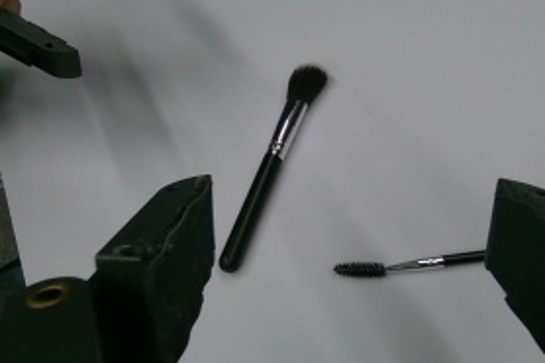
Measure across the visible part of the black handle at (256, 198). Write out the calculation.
Physical size ≈ 7.6 cm
Edges: (225, 271), (275, 156)
Size in pixels = √((275 - 225)² + (271 - 156)²) = 125 px
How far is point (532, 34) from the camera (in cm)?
30.4
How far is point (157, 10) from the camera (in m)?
0.37
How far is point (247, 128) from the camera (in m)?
0.29
